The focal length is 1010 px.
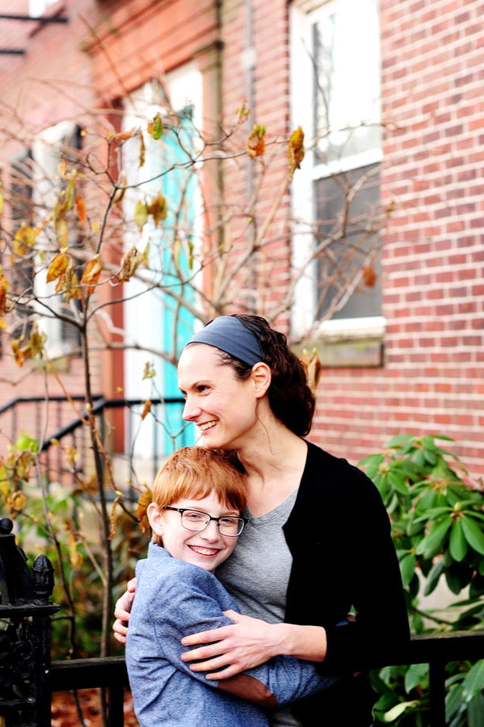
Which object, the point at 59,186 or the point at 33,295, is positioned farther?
the point at 59,186

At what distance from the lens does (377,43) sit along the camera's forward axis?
6.40 m

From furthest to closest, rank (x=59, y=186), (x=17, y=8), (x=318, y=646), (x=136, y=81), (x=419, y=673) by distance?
(x=17, y=8)
(x=136, y=81)
(x=59, y=186)
(x=419, y=673)
(x=318, y=646)

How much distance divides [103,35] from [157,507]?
821 cm

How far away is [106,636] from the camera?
3967mm

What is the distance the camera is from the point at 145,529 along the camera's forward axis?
3.38m

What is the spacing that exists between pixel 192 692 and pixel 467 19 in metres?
4.35

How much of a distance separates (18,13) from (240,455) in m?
10.9

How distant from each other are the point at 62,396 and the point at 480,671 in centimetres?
672

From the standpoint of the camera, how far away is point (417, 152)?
5751 mm

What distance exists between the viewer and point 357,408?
6288 mm

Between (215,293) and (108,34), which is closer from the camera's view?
(215,293)

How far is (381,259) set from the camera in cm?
608

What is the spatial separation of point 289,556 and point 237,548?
12 cm

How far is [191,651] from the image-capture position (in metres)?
2.01

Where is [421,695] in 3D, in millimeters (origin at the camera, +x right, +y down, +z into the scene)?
(673, 1244, 3820)

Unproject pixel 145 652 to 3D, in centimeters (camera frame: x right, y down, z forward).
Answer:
(-20, 59, 206)

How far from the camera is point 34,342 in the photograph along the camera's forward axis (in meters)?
3.47

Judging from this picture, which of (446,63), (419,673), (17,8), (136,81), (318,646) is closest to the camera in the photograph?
(318,646)

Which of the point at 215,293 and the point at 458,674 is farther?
the point at 215,293

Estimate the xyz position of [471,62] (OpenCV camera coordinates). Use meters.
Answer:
(1.21, -1.58, 5.35)

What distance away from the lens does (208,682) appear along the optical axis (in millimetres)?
2017

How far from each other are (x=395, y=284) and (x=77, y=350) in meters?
2.00
